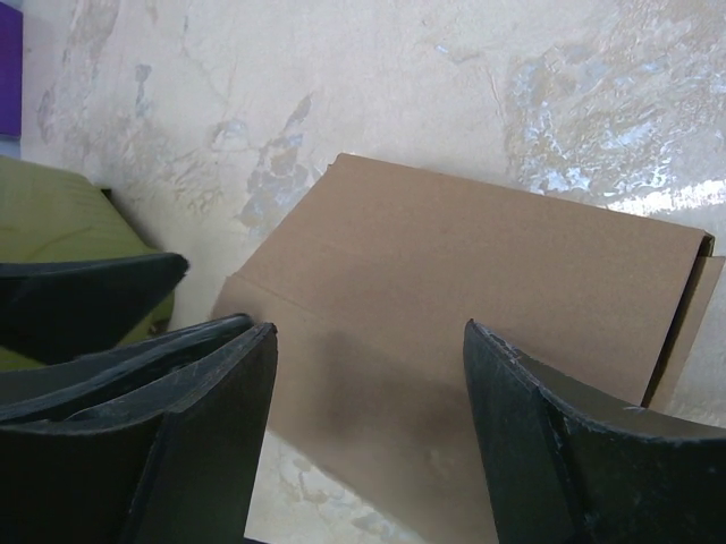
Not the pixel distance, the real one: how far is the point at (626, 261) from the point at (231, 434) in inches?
5.6 inches

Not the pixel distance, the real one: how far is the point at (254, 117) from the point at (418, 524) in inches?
12.7 inches

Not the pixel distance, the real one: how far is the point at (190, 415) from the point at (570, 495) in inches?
2.6 inches

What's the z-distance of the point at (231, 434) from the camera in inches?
4.1 inches

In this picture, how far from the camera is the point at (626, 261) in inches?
6.3 inches

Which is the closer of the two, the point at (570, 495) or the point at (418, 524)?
The point at (570, 495)

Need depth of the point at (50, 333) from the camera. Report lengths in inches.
7.7 inches

